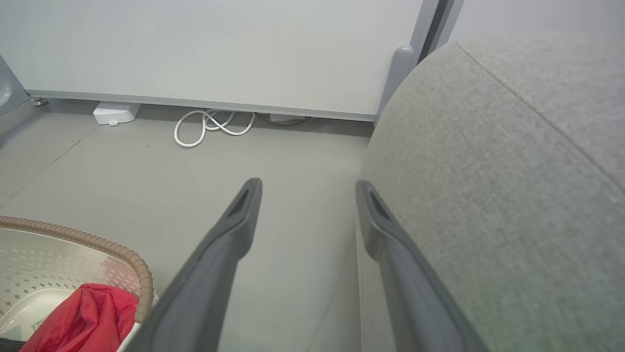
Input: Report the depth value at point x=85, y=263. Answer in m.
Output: Approximately 0.258 m.
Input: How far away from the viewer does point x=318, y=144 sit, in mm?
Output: 615 mm or so.
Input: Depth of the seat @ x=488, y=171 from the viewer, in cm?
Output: I'd estimate 11.0 cm.
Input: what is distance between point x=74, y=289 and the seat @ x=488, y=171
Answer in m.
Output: About 0.484 m, straight-line.
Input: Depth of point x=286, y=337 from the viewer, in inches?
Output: Somewhere near 12.5 in.
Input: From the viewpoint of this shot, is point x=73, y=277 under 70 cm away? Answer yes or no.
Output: yes
